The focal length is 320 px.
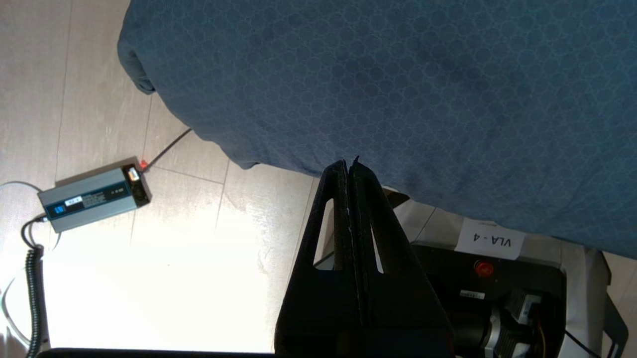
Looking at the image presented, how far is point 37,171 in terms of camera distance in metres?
0.761

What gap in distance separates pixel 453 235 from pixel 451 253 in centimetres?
2.9

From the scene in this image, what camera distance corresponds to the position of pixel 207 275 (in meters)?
0.787

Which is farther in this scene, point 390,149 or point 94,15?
point 94,15

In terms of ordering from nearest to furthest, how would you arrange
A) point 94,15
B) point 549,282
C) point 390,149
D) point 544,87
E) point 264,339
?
point 544,87 < point 390,149 < point 549,282 < point 94,15 < point 264,339

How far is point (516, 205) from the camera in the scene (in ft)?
0.724

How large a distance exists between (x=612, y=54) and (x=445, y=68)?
0.073 metres

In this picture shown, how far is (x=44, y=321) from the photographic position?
81.8 centimetres

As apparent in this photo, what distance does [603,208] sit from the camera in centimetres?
19.5

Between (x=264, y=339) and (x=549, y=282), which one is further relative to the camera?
(x=264, y=339)

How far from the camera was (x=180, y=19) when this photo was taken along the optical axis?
171 mm

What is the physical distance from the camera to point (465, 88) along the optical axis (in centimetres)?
16.5

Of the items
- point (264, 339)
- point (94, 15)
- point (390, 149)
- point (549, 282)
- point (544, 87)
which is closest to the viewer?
point (544, 87)

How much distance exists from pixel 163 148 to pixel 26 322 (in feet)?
1.933

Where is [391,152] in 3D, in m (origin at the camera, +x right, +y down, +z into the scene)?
(0.044, -0.019, 0.204)

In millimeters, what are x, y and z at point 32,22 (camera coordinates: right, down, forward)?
(-591, -330, 667)

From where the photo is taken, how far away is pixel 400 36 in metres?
0.157

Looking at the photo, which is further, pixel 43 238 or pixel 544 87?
pixel 43 238

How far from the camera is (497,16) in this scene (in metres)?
0.147

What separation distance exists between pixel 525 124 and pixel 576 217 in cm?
8.9

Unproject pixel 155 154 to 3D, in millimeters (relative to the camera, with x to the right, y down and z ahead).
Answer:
(-370, -64, 730)

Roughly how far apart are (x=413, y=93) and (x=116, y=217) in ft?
2.578

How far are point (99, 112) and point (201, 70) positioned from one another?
675 mm
